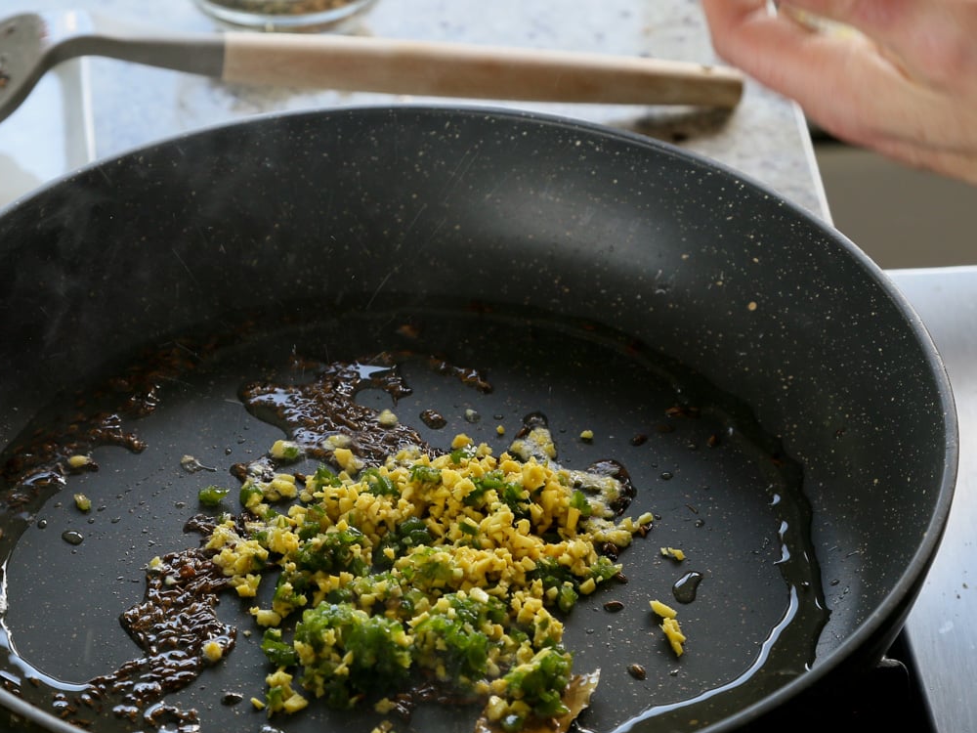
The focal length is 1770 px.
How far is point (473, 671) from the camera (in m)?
0.48
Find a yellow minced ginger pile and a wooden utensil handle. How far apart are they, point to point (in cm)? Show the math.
Yellow minced ginger pile: at (424, 576), depth ~ 49.7 cm
Wooden utensil handle: at (472, 71), depth ~ 62.4 cm
Offset in the image plane ~ 16.6 cm
Depth offset = 62.4 - 49.7 = 12.7 cm
Distance = sqrt(offset in the image plane**2 + depth offset**2) = sqrt(16.6**2 + 12.7**2) = 20.9 cm
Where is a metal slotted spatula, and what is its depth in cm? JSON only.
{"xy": [29, 46], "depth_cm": 62.5}
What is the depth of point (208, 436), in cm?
55.1
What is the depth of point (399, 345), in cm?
57.8
